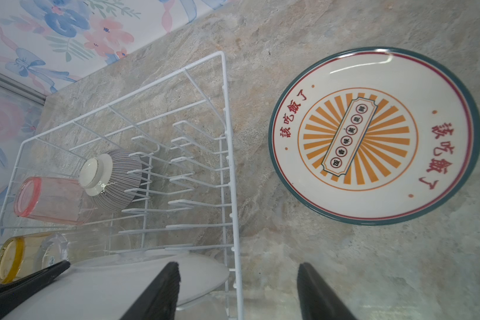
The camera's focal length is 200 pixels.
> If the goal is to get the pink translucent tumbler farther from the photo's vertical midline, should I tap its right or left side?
right
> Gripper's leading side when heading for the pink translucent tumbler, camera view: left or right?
left
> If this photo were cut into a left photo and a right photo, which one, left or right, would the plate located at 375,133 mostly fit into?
right
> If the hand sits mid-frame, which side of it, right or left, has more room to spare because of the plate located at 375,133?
left
